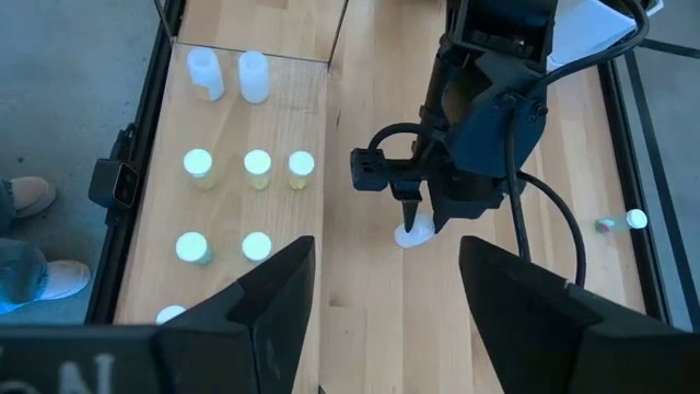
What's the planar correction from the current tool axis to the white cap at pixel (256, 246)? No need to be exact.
left: 4 inches, down: 4 inches

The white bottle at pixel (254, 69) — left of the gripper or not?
yes

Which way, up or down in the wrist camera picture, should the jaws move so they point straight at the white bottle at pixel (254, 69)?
up

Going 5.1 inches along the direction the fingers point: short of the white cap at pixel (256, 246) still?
yes

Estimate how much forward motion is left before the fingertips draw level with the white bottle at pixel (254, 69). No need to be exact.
12 inches

